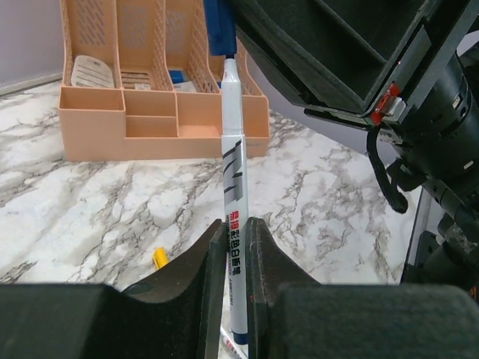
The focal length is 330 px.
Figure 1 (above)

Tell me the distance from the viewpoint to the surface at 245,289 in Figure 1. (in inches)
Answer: 5.6 in from the camera.
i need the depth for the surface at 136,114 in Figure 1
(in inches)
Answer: I'd say 21.4 in.
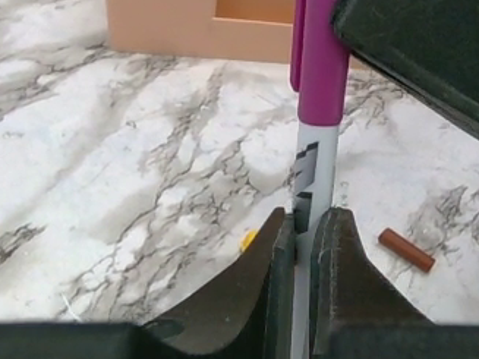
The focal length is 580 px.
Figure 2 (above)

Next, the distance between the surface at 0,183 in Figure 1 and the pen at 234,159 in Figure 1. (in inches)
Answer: About 17.1 in apart.
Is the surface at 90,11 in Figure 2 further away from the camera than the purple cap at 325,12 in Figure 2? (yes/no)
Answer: Yes
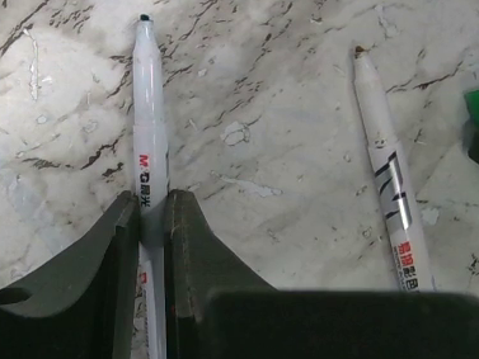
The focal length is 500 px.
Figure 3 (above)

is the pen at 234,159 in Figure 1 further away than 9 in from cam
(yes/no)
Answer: No
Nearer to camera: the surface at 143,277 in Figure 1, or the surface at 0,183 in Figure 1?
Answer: Going with the surface at 143,277 in Figure 1.
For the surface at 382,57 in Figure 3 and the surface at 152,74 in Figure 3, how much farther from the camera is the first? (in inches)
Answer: 0.9 in behind.
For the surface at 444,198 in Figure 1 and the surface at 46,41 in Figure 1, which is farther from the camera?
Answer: The surface at 46,41 in Figure 1.
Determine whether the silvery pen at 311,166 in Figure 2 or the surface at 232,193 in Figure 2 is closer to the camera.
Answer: That's the silvery pen at 311,166 in Figure 2.
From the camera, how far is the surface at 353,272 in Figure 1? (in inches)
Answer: It's 17.7 in away.
